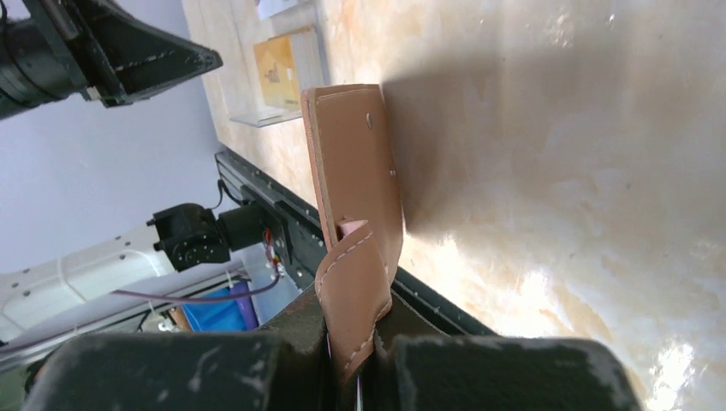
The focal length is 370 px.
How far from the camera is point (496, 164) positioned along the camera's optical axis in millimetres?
177

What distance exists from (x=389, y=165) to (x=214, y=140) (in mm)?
684

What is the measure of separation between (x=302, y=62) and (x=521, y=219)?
0.642 ft

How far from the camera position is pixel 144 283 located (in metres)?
0.809

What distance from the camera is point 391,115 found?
0.765 ft

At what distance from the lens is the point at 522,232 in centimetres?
17.6

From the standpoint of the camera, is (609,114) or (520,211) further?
(520,211)

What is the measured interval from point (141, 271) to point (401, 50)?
441 millimetres

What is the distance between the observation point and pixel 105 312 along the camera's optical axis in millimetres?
775

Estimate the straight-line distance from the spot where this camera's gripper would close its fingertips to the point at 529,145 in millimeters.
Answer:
89

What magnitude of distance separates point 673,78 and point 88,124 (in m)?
0.825

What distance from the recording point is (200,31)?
1.951 ft

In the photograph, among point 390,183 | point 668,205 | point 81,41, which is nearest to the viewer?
point 668,205

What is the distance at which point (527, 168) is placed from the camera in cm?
16.3

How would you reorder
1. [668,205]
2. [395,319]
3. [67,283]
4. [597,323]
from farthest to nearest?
[67,283], [597,323], [668,205], [395,319]

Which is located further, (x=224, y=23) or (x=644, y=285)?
(x=224, y=23)

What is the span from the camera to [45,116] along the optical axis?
2.073 ft

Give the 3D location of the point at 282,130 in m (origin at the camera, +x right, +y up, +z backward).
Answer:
(-0.090, 0.086, -0.411)

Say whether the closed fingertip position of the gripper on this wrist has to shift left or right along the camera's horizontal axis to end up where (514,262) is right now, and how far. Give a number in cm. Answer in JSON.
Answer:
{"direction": "right", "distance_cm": 8.0}

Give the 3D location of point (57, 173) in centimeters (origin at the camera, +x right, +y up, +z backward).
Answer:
(-55.7, 6.3, -66.7)

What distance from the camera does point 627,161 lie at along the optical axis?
0.420 ft

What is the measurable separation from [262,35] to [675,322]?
391 mm

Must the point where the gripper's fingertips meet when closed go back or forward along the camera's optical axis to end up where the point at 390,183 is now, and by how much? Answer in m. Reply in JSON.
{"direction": "forward", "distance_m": 0.071}

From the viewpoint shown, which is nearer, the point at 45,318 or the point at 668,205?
the point at 668,205

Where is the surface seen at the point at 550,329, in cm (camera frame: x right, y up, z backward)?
(9.1, -5.9, -18.0)

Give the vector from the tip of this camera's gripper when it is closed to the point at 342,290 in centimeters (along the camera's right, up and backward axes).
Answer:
(-0.1, 0.1, 6.4)

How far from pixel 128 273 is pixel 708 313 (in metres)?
0.541
